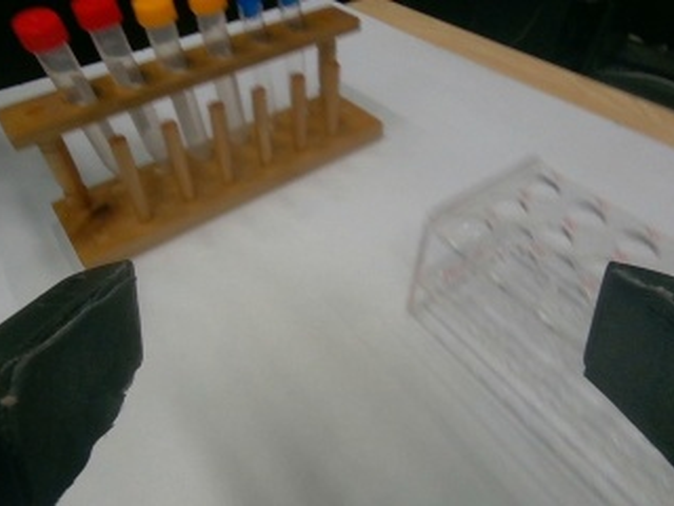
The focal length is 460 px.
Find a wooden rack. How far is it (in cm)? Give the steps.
Pixel: (121, 216)
Endpoints: (178, 72), (221, 211)
Apparent span = sqrt((221 - 178)**2 + (211 - 72)**2) = 145 px
Physical span ~ 8.9 cm
Depth = focal length * physical span / apparent span = 460 * 8.9 / 145 = 28.2 cm
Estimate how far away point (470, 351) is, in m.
0.238
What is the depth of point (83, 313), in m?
0.068
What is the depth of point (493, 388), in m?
0.225
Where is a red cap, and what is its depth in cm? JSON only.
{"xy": [38, 26], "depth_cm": 21.3}
